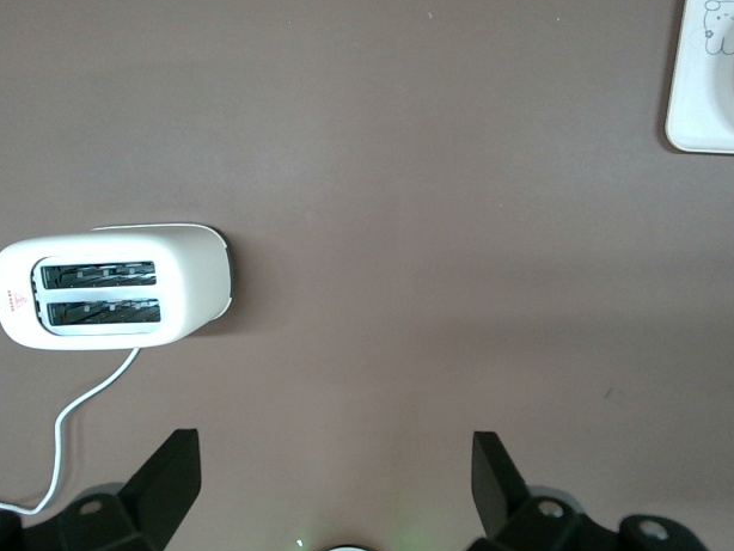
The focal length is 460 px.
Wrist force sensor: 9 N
[request] Report the point-to-point distance between the white two-slot toaster @ (110,291) and the surface at (482,35). In cm, please. No need to be exact.
[reply] 56 cm
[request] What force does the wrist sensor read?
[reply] The wrist force sensor reads 9 N.
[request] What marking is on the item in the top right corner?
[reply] A cartoon animal line drawing
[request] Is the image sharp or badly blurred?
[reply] The image is fairly sharp, with no bad blur.
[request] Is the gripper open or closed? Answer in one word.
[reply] Open
